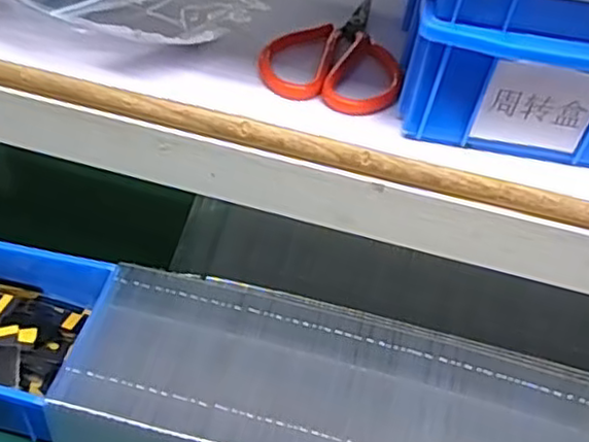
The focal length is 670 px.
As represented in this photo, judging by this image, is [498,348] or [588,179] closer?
[588,179]

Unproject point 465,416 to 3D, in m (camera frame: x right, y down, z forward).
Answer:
(0.106, 0.123, 0.412)

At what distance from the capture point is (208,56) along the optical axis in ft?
1.355

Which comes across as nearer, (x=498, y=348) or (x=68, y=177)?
(x=498, y=348)

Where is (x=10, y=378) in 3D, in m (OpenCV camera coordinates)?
(-0.200, 0.110, 0.444)

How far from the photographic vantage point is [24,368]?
45.4 cm

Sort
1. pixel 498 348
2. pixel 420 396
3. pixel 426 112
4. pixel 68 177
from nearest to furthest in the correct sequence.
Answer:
pixel 426 112
pixel 420 396
pixel 498 348
pixel 68 177

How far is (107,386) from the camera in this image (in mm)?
387

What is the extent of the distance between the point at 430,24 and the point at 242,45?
0.129m

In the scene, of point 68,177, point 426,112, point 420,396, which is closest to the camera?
point 426,112

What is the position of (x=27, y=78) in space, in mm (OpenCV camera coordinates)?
(-149, -76, 381)

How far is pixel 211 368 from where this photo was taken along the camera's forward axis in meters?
0.407

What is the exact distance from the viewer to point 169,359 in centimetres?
40.9

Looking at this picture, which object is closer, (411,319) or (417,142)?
(417,142)

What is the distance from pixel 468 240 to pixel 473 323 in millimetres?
100

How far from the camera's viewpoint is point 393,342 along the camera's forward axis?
17.61 inches

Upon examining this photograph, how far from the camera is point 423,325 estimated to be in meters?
0.465

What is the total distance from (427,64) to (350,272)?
0.187 metres

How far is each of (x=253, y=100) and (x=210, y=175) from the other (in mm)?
47

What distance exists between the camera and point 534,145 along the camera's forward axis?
0.370 m

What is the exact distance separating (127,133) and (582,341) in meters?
0.333

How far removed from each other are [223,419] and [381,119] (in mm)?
192

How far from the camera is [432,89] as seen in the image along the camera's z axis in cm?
35.4
